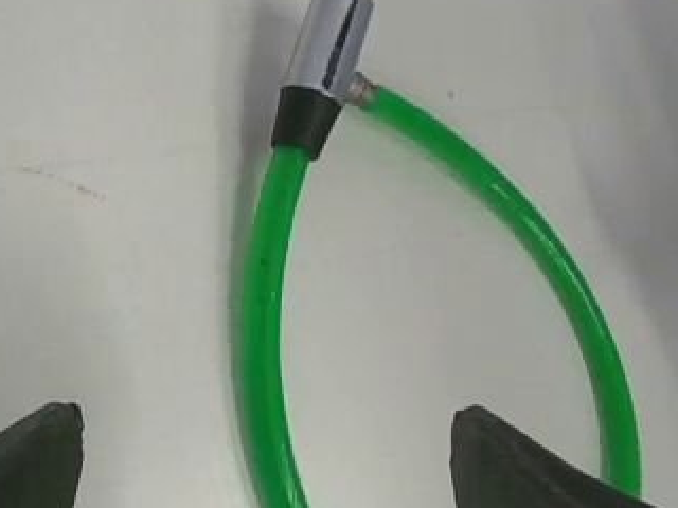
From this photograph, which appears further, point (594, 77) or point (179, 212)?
point (594, 77)

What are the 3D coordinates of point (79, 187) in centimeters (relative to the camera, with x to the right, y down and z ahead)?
(-8.0, -2.0, 25.0)

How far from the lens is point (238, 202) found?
28.1 centimetres

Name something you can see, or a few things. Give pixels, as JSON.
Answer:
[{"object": "green cable lock", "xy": [261, 310]}]

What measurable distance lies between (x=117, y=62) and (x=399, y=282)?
0.417 feet

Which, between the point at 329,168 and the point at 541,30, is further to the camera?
the point at 541,30

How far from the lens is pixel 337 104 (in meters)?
0.284

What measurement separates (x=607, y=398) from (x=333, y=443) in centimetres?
14.0

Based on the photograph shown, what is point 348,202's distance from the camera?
309mm

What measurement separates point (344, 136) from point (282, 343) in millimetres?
87

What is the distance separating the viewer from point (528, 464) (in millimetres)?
112

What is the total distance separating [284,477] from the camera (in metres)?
0.254

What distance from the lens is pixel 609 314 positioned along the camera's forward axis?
377 mm

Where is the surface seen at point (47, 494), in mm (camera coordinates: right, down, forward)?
(-45, 37, 123)

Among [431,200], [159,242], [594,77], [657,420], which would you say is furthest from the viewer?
[594,77]

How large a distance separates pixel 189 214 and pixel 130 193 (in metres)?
0.021

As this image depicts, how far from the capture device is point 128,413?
240 mm

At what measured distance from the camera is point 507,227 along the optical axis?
35.4cm
